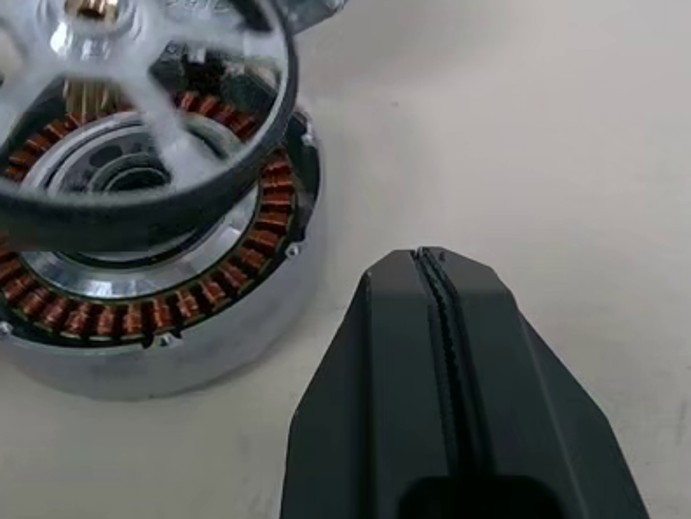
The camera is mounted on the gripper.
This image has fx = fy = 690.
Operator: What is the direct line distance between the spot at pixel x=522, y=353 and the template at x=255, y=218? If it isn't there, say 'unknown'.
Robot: unknown
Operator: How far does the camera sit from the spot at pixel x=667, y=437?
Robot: 16.1 centimetres.
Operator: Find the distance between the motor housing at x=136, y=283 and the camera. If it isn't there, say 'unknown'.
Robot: 15.6 centimetres.
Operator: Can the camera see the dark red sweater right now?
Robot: No.
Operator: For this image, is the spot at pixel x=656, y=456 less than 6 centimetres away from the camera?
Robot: No.
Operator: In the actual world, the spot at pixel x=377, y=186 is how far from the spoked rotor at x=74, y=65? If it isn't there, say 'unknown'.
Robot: 9.5 centimetres.
